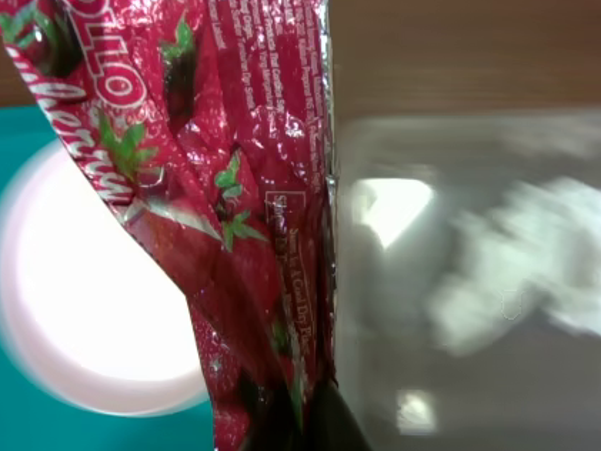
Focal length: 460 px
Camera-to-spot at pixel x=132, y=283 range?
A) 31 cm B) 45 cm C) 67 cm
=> A) 31 cm
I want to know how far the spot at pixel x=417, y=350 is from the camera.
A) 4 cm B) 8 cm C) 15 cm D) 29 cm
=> D) 29 cm
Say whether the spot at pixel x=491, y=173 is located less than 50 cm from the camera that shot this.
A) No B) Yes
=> B) Yes
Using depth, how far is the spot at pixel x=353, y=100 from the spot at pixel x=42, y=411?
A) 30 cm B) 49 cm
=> A) 30 cm
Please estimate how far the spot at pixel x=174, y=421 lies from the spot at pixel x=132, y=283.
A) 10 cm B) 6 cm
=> A) 10 cm
